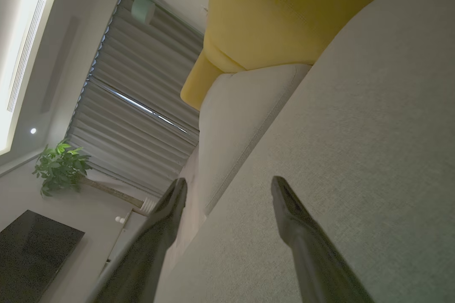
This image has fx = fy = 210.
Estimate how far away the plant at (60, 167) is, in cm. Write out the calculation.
True size ≈ 77.1 cm
Edges: (45, 195), (72, 147)
Apparent size = √((72 − 45)² + (195 − 147)²) = 55 px
Distance from the camera = focal length × true size / apparent size = 210 × 77.1 / 55 = 294.4 cm
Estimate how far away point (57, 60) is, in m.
2.840
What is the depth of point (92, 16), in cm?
292.9
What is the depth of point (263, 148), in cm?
39.2
